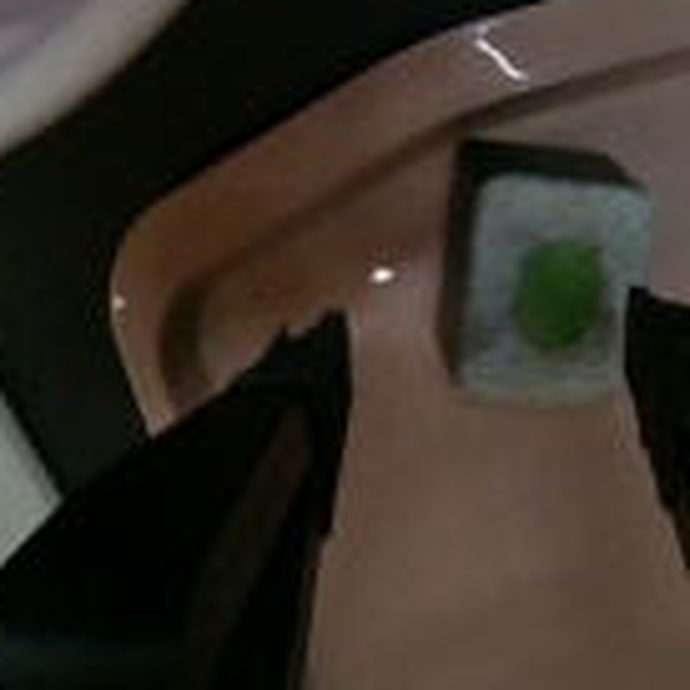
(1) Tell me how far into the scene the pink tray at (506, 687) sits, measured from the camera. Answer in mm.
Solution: 211
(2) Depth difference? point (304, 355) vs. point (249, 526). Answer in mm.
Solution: 32
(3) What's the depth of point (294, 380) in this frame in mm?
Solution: 117
